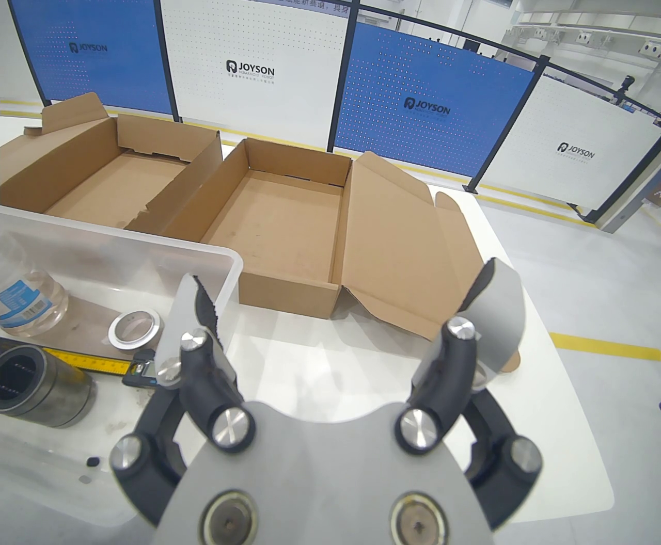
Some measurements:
[request] What's the depth to the surface at (516, 288)? A rough figure will do. Reply in plain English.
[reply] It's roughly 8cm from the lens.
[request] Estimate the distance that separates the surface at (277, 23) and the partition panels near (424, 107). A rough figure will do. Reply in plain English.
[reply] About 132cm apart.
[request] Estimate the true distance between the surface at (374, 179) and the surface at (440, 203). A rough figure will do. Reply in plain English.
[reply] They're about 18cm apart.
[request] The surface at (283, 137) or the partition panels near (424, 107): which one is nearer the camera? Reply in plain English.
[reply] The nearer one is the partition panels near (424, 107).
